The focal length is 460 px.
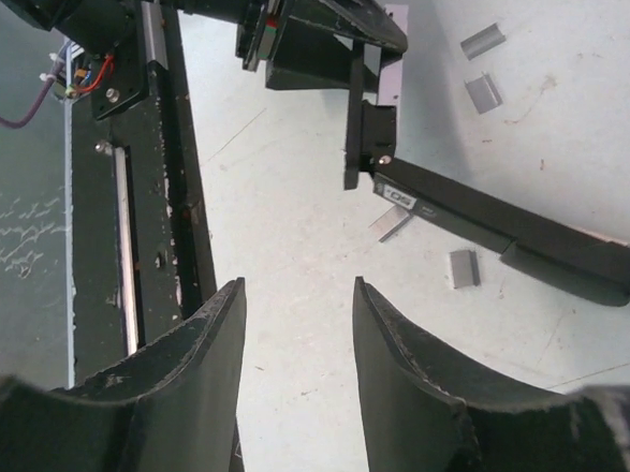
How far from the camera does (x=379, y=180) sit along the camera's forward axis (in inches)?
10.32

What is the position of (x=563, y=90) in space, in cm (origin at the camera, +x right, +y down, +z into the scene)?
(15.5, -9.1, 29.1)

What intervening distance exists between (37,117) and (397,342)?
1.898 ft

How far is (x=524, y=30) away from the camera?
31.3cm

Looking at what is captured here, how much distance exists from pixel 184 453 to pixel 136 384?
12 millimetres

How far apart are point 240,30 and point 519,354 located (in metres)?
0.26

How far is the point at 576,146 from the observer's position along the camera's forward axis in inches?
10.98

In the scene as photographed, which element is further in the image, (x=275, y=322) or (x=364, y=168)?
(x=275, y=322)

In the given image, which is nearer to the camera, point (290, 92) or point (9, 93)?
point (290, 92)

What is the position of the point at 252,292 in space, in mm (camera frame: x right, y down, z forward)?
(-47, 42, 346)

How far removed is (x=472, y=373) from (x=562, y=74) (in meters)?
0.28

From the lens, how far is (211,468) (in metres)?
0.09

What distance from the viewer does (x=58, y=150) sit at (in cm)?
49.3

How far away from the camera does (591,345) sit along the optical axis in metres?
0.25

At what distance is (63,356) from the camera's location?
0.40 metres

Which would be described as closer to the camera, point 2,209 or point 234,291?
point 234,291

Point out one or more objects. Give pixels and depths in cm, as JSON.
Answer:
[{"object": "black stapler", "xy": [510, 235], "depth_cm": 23.5}]

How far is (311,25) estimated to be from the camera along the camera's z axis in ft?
0.91
